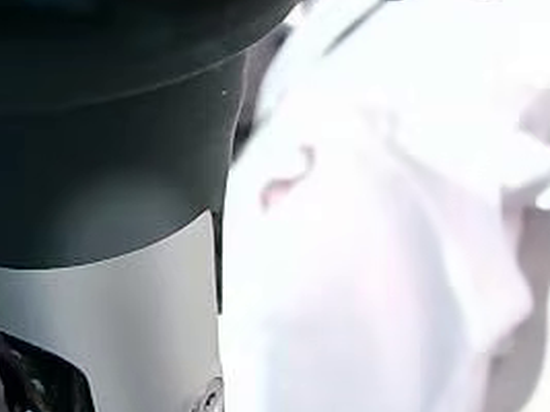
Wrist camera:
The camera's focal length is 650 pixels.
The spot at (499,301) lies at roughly 25.1cm from the camera.
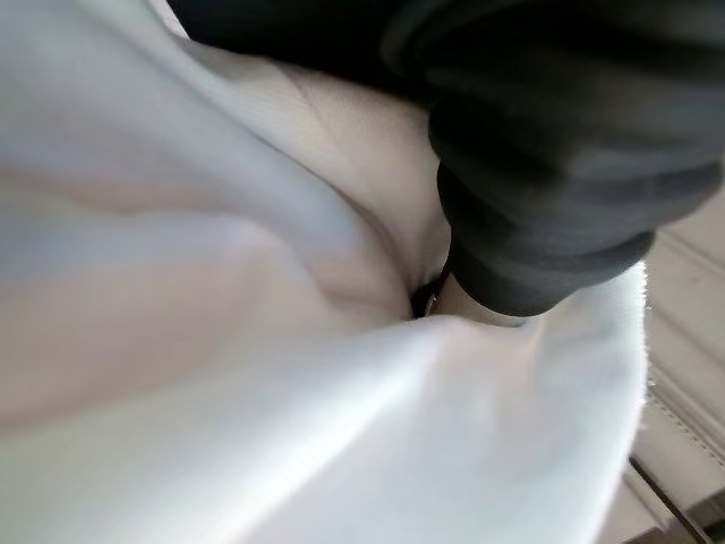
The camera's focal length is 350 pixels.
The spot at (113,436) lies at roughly 8.0cm from the camera.
